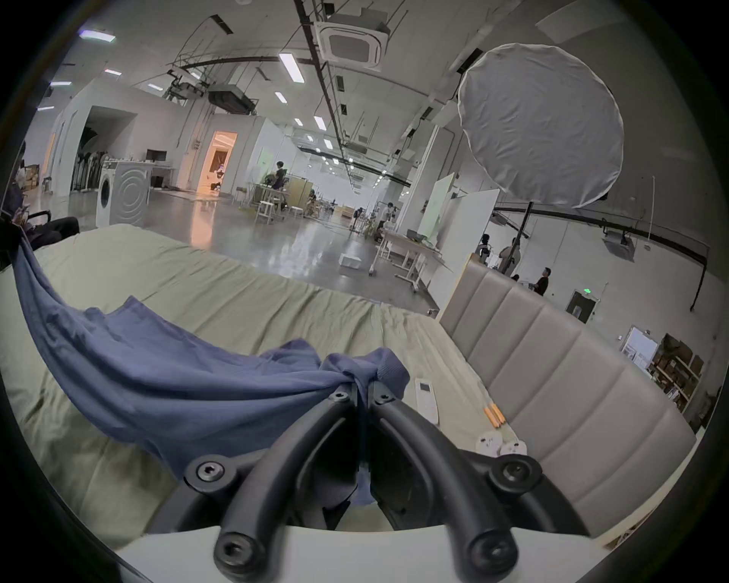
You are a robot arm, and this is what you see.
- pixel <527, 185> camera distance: 0.77 m.
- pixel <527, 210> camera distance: 1.04 m.
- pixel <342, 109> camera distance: 5.79 m.
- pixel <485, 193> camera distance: 2.36 m.
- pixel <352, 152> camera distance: 6.70 m.
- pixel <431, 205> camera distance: 4.05 m.
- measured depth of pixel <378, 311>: 0.91 m.
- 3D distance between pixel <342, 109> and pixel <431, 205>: 5.40 m.
